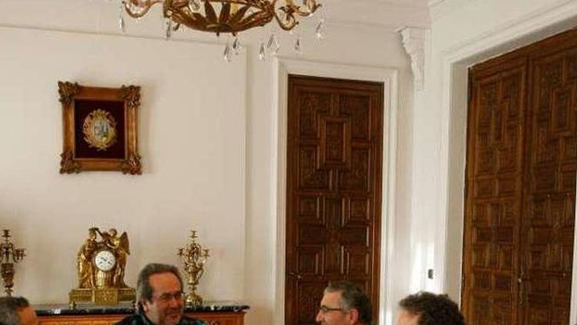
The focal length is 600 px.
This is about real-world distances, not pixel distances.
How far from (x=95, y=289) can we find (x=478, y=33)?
332 cm

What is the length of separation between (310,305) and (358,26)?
2.35 m

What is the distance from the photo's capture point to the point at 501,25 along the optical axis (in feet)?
14.1

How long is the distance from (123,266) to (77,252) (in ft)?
1.30

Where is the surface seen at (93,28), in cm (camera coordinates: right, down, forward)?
(-145, -100, 442)

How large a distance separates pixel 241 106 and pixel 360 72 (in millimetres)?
1090

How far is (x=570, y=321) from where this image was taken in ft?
12.2

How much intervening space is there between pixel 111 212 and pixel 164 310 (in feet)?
6.61

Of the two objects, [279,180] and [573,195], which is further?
[279,180]

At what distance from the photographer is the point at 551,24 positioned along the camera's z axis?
155 inches

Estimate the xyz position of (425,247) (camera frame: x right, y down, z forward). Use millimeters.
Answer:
(1139, 713, 5090)

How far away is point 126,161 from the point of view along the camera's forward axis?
4431mm

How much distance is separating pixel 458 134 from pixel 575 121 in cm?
107

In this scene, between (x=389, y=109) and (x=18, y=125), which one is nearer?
(x=18, y=125)

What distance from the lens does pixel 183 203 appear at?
461 centimetres

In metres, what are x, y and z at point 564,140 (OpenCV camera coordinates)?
(1.76, -0.14, 3.94)

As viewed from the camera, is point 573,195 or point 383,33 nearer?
point 573,195

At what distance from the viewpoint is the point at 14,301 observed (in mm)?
2329

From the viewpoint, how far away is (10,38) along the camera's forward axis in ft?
13.8

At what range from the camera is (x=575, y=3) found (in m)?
3.74

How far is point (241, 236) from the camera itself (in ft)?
15.6
